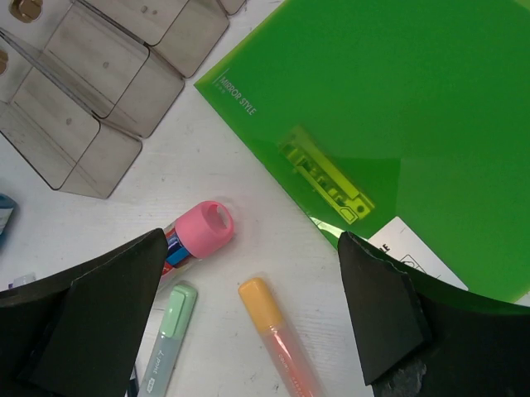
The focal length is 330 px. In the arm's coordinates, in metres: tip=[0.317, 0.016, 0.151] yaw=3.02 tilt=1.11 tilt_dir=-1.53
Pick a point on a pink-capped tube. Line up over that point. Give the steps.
Pink-capped tube: at (199, 231)
Going straight down, the gripper lands at: (307, 253)
Error right in the image ≈ -0.080 m
Error up in the image ≈ 0.015 m
Image right, in the arm's axes = (cos(yaw), sin(yaw)) = (cos(3.02), sin(3.02)) = (-0.993, 0.121)
Image up, in the arm's axes = (-sin(yaw), cos(yaw)) = (-0.121, -0.993)
Move = error right * image right + error up * image up = -0.080 * (-0.993, 0.121) + 0.015 * (-0.121, -0.993) = (0.078, -0.025) m
Target = tip + move = (0.317, 0.016) + (0.078, -0.025) = (0.395, -0.009) m
Length of the move = sqrt(0.078^2 + (-0.025)^2) = 0.082 m
Lined up before moving (within 0.02 m)? 0.082 >= 0.02, so no
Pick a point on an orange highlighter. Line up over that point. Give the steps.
Orange highlighter: at (277, 339)
Going straight down, the gripper lands at: (307, 253)
Error right in the image ≈ -0.022 m
Error up in the image ≈ -0.068 m
Image right, in the arm's axes = (cos(yaw), sin(yaw)) = (cos(3.02), sin(3.02)) = (-0.993, 0.121)
Image up, in the arm's axes = (-sin(yaw), cos(yaw)) = (-0.121, -0.993)
Move = error right * image right + error up * image up = -0.022 * (-0.993, 0.121) + (-0.068) * (-0.121, -0.993) = (0.030, 0.065) m
Target = tip + move = (0.317, 0.016) + (0.030, 0.065) = (0.347, 0.081) m
Length of the move = sqrt(0.030^2 + 0.065^2) = 0.072 m
Lined up before moving (within 0.02 m)? 0.072 >= 0.02, so no
